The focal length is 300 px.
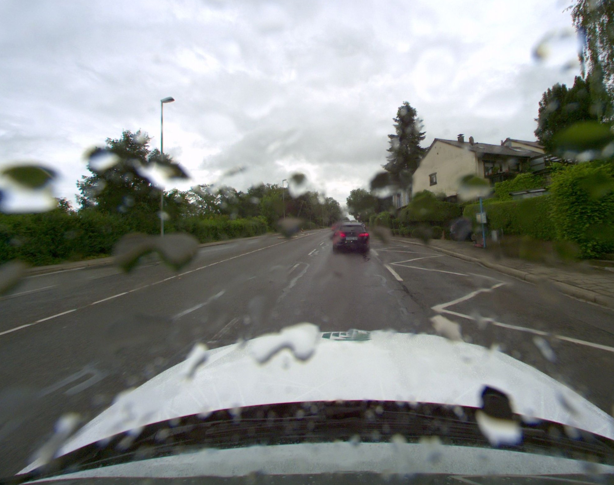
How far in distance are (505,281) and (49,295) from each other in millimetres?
10873

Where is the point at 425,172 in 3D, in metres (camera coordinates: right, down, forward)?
(12.85, -7.47, 30.46)

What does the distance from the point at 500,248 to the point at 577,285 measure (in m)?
7.30

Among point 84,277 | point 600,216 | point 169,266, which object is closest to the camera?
point 600,216

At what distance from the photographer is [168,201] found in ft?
85.5

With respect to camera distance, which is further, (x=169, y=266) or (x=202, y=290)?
(x=169, y=266)

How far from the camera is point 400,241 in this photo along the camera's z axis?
830 inches

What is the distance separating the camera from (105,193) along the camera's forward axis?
19749mm

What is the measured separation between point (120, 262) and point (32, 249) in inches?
131

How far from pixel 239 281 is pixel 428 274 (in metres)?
5.17

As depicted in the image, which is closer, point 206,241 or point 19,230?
point 19,230

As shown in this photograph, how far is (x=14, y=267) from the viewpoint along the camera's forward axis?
14360 millimetres

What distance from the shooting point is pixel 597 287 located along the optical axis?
209 inches

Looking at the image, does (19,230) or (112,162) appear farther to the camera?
(112,162)

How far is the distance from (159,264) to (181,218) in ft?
54.2

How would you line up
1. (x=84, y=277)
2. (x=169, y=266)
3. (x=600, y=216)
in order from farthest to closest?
(x=169, y=266) > (x=84, y=277) > (x=600, y=216)

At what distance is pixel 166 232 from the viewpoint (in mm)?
23730

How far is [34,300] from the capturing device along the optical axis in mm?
7479

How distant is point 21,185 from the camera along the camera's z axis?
61.5m

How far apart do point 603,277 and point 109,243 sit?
21.7 metres

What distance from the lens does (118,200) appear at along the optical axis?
66.9 feet

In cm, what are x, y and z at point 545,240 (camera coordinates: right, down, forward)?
(805, -5, 918)

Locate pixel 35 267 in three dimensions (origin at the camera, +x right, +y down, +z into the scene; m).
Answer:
(-11.73, 0.99, 14.82)
